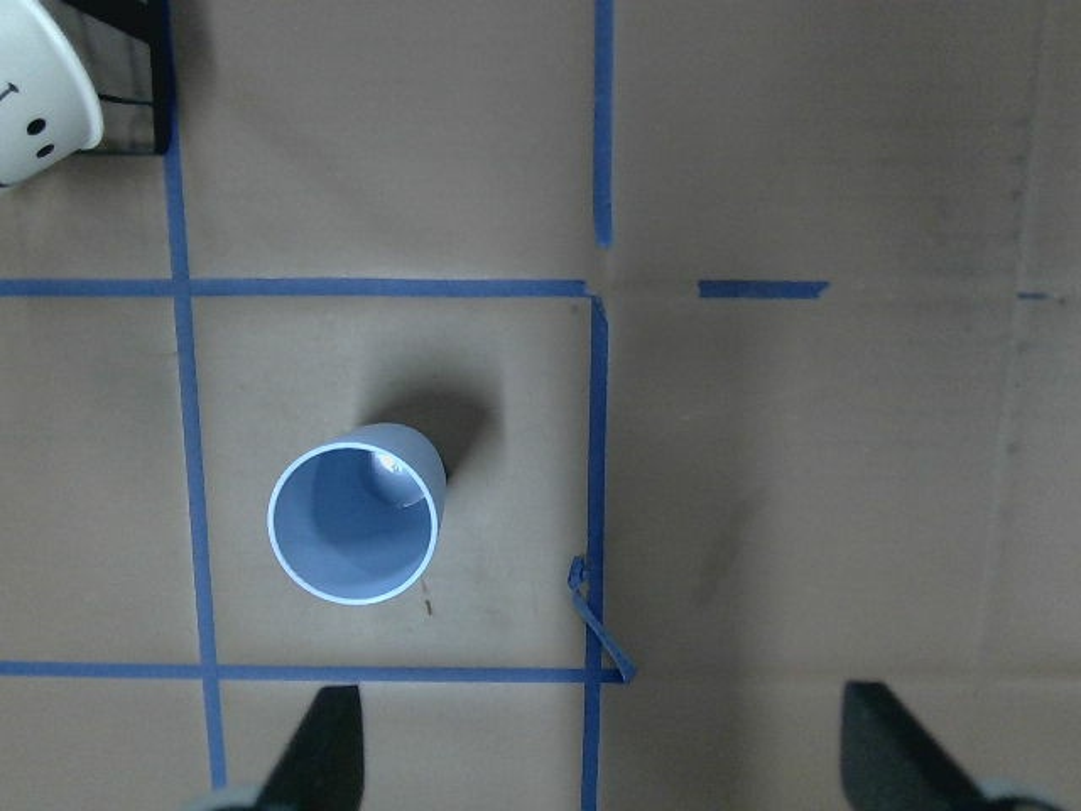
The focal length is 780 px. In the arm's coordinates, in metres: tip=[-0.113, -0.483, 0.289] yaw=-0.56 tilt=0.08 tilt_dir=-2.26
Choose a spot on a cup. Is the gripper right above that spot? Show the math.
Cup: pixel (355, 514)
Going straight down, the gripper lands at: (571, 408)
Error right in the picture ≈ -0.125 m
Error up in the picture ≈ -0.056 m
Picture right, in the arm's axes = (cos(yaw), sin(yaw)) = (cos(-0.56), sin(-0.56)) = (0.847, -0.531)
Picture up, in the arm's axes = (-sin(yaw), cos(yaw)) = (0.531, 0.847)
Move = error right × picture right + error up × picture up = -0.125 × (0.847, -0.531) + (-0.056) × (0.531, 0.847) = (-0.136, 0.019) m
Target = tip + move = (-0.113, -0.483) + (-0.136, 0.019) = (-0.249, -0.464) m
Distance to move = √((-0.136)² + 0.019²) = 0.137 m
Lined up (within 0.02 m)? 0.137 ≥ 0.02, so no
